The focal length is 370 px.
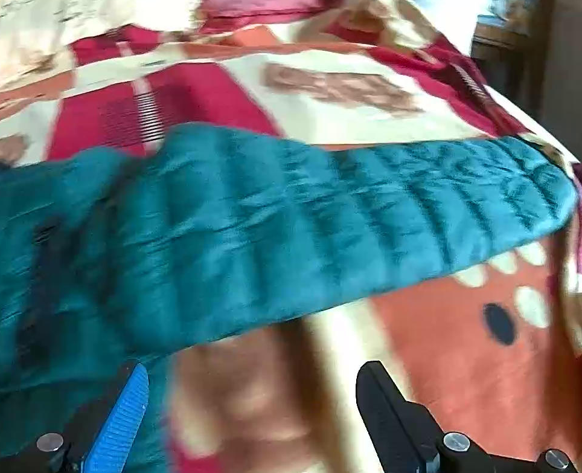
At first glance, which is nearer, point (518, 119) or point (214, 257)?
point (214, 257)

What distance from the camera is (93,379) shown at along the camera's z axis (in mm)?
162

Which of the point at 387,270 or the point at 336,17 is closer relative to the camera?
the point at 387,270

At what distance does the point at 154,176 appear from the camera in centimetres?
22.2

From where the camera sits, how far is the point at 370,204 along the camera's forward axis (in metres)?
0.26

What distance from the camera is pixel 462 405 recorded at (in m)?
0.18

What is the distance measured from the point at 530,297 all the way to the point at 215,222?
0.23 meters

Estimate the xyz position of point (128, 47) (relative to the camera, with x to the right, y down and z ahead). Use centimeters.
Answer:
(-37.8, -47.6, 76.8)

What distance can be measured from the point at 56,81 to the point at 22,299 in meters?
0.75

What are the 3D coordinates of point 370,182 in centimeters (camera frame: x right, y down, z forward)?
(6.2, -4.2, 28.4)

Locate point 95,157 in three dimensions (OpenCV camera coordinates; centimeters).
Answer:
(-16.2, -7.0, 28.0)

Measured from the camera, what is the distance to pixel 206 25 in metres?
0.81

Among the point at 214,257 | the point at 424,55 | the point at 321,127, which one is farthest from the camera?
the point at 424,55

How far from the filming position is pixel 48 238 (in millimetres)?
201

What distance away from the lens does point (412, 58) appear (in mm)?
571

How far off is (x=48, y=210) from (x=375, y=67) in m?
0.50

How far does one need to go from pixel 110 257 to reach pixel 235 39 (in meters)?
0.69

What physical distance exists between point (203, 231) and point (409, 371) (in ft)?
0.47

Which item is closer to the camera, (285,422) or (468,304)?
(285,422)

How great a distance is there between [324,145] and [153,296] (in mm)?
240

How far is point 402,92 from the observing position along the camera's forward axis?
0.48m

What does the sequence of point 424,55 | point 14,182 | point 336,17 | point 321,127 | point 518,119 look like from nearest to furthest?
point 14,182 → point 321,127 → point 518,119 → point 424,55 → point 336,17

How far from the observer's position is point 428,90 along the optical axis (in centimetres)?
49.3
